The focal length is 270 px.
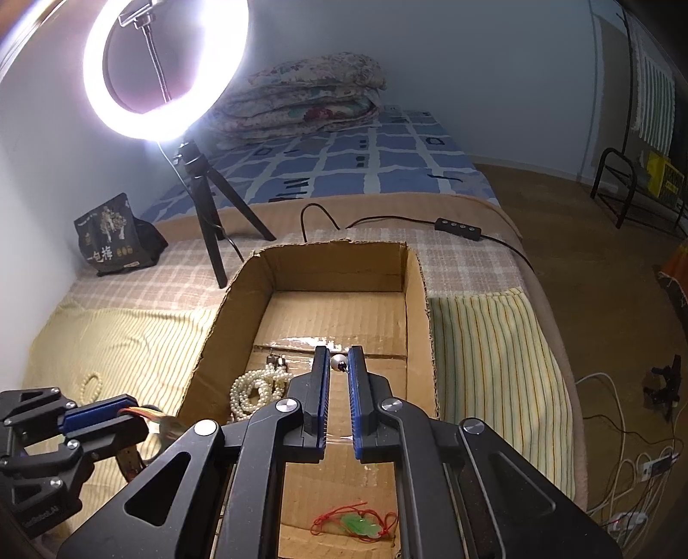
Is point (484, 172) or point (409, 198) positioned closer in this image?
point (409, 198)

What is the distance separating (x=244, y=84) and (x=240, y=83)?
0.078 feet

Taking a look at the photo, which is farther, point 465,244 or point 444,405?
point 465,244

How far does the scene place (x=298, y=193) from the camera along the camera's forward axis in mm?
532

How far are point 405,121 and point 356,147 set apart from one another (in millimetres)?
436

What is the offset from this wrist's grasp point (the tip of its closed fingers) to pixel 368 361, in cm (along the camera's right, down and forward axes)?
(2.6, 3.2, 10.1)

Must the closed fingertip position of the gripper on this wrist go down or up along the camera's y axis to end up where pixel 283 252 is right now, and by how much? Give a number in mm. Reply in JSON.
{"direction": "up", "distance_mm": 71}

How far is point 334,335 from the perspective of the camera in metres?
0.25

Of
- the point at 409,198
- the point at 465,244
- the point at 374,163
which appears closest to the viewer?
the point at 465,244

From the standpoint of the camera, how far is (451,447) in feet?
0.21

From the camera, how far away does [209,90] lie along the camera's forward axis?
20.1cm

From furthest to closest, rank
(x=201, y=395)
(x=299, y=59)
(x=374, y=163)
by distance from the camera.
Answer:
1. (x=299, y=59)
2. (x=374, y=163)
3. (x=201, y=395)

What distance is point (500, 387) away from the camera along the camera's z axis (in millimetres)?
189

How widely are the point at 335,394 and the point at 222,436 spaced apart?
0.528 ft

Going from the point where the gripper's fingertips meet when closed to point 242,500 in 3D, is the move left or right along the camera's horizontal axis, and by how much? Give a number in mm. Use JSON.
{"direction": "left", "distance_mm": 22}

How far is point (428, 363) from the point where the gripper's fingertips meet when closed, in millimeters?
72

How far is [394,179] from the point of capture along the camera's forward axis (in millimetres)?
523

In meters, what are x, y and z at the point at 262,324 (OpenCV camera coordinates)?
(-0.082, 0.041, 0.274)

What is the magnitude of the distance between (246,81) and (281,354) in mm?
1026

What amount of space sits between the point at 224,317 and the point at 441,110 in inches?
58.70

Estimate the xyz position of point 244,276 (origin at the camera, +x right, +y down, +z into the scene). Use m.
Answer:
(-0.095, -0.009, 0.255)

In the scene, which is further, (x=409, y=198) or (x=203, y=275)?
(x=409, y=198)

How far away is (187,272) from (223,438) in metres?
0.38

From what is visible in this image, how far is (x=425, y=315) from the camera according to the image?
0.617ft

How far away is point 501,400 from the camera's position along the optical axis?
0.18 m

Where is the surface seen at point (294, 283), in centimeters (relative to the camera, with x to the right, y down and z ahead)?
(-4.9, -0.3, 29.5)

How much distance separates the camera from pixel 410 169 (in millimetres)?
557
